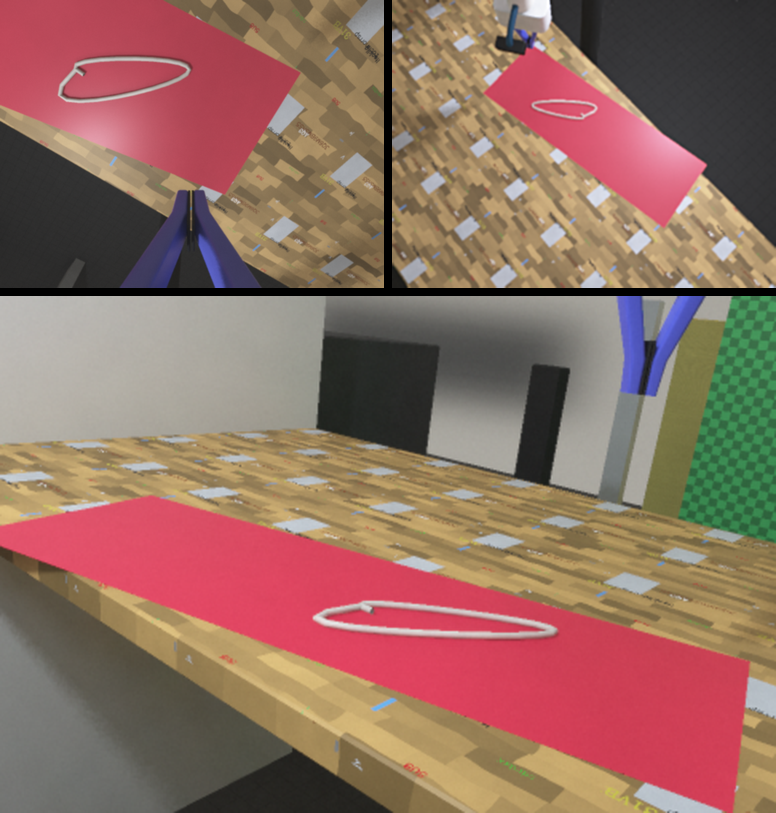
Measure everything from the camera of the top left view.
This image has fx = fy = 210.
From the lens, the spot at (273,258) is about forty-four centimetres away.
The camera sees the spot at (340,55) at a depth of twenty-nine centimetres.
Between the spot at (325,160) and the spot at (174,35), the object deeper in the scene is the spot at (325,160).
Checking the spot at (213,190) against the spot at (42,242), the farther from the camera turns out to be the spot at (42,242).
